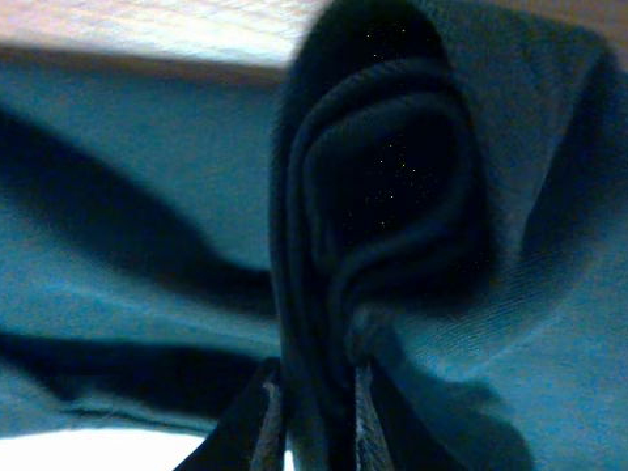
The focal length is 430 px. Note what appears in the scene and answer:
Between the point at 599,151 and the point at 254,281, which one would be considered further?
the point at 254,281

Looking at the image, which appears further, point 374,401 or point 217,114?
point 217,114

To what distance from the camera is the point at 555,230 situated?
126 millimetres

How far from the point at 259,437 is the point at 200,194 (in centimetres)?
9.2

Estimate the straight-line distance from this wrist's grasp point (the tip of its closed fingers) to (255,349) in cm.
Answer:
6.6

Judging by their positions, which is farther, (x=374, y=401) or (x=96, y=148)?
(x=96, y=148)

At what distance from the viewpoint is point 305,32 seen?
4.84 inches

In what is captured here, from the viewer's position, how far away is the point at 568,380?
149 millimetres

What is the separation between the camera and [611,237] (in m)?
0.127

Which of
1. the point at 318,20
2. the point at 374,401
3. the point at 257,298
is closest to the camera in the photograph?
the point at 374,401

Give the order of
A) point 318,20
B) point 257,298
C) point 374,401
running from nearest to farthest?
1. point 374,401
2. point 318,20
3. point 257,298

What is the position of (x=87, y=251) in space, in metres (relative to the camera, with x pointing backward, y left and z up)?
(-0.142, 0.076, -0.005)

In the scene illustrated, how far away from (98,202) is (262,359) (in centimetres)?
7.9

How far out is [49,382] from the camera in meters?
0.162

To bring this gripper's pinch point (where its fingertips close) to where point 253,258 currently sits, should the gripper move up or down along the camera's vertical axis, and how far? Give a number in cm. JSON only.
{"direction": "up", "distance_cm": 2.7}

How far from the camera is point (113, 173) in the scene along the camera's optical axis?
140 mm

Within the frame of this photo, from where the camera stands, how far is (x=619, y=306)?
0.137 meters

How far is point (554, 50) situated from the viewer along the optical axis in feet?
0.380

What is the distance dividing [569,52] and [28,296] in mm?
192

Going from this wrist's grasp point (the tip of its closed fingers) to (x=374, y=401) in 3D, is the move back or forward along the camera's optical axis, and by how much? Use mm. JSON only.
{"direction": "back", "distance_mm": 22}

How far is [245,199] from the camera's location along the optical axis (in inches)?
5.46

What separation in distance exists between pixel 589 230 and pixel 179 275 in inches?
5.14

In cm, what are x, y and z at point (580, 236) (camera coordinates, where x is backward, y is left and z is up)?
(-12.6, -8.0, 0.0)

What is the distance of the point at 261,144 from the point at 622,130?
0.106 meters

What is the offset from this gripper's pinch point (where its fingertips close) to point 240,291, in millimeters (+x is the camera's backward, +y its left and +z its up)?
(-52, 26, 15)

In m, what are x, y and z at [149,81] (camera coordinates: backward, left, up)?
(-0.132, 0.051, 0.048)

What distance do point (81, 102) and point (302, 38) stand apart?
0.073 metres
